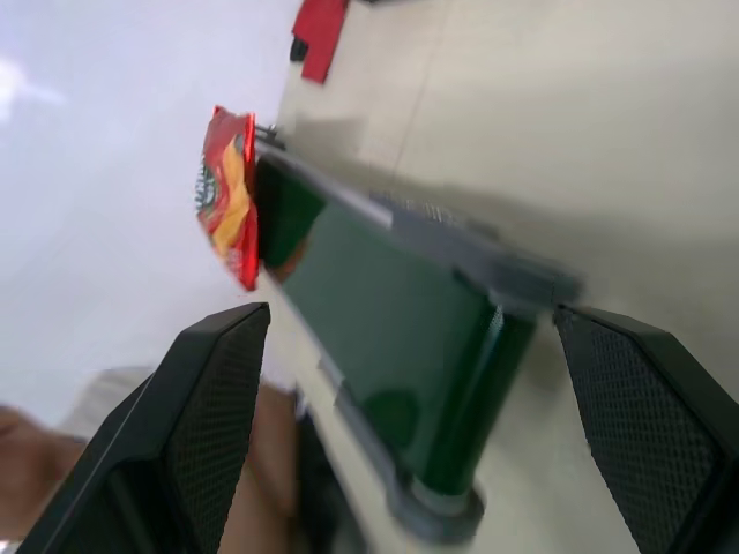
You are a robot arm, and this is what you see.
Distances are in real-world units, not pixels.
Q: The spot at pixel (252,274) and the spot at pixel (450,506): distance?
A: approx. 28.8 cm
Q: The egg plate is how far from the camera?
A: no egg plate in view
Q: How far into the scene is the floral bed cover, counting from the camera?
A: not in frame
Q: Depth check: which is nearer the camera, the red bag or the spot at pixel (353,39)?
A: the red bag
